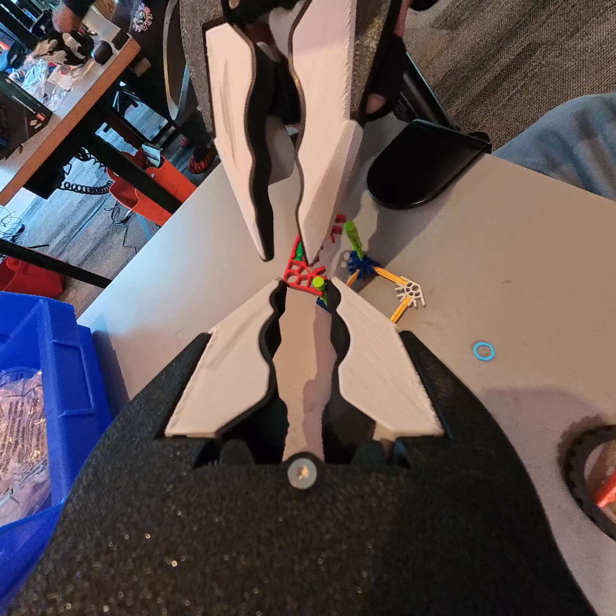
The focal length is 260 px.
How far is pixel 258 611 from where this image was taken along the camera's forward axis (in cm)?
3.6

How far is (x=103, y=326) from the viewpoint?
11.38 inches

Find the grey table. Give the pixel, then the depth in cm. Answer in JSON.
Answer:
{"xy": [500, 253], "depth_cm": 14.7}

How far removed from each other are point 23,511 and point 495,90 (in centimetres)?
155.2

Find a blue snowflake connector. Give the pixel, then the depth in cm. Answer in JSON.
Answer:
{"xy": [361, 264], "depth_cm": 17.4}

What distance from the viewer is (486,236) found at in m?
0.153

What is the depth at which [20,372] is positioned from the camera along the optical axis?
26.3 cm

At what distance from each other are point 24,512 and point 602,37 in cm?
174.4

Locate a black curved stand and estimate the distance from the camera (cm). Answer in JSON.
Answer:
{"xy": [423, 166], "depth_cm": 17.8}

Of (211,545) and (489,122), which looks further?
(489,122)

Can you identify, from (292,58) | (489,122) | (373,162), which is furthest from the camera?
(489,122)

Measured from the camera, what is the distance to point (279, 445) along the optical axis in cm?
16.5

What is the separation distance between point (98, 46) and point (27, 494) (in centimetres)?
129.8

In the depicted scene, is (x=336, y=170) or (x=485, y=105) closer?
(x=336, y=170)

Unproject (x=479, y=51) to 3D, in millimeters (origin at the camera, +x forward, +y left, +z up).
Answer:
(1067, -710, 1059)

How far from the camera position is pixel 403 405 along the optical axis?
0.069 m

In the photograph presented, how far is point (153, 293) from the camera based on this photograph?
0.270 meters

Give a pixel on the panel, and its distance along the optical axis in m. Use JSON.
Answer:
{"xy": [298, 276], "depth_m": 0.140}

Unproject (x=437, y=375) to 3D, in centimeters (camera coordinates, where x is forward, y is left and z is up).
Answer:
(7.7, -3.9, -2.0)

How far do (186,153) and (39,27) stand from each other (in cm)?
128.4

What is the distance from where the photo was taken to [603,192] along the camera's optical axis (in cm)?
27.1
